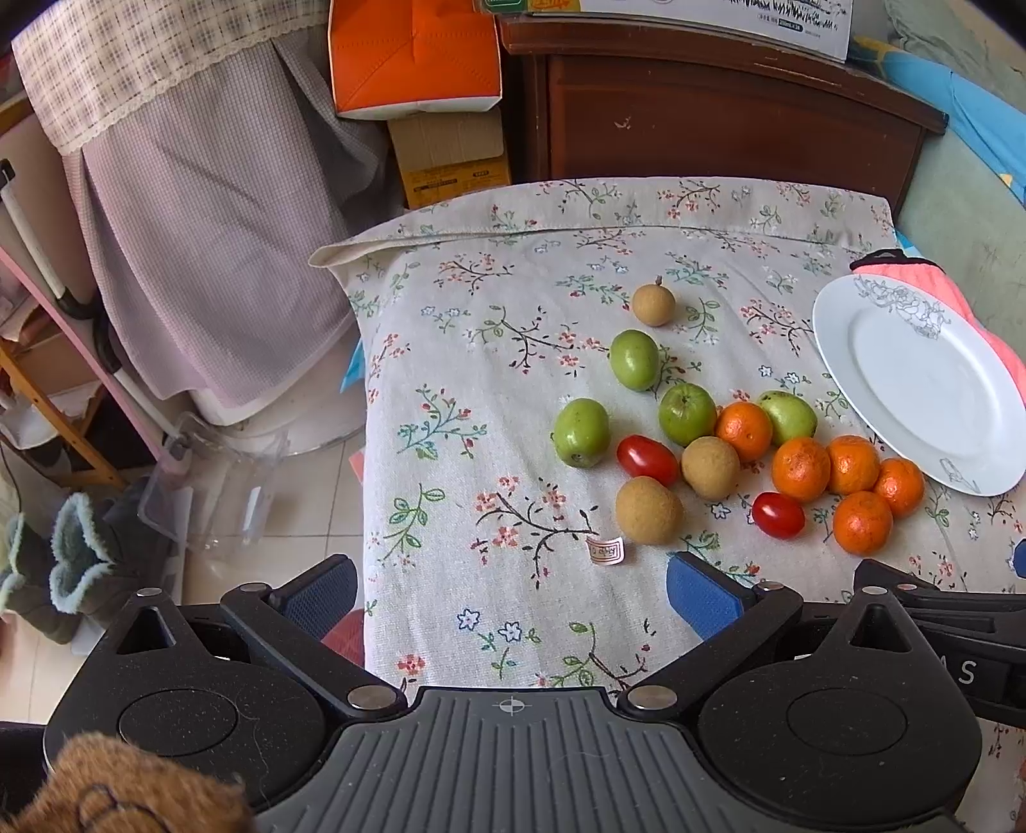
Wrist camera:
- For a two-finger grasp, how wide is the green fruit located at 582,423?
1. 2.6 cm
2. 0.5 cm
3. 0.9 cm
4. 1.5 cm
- 1
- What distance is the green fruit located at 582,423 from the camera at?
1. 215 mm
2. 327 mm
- 1
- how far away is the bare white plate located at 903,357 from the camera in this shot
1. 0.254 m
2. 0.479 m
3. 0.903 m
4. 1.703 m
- 1
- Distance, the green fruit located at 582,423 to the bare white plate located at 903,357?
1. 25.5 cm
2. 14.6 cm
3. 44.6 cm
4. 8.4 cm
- 1
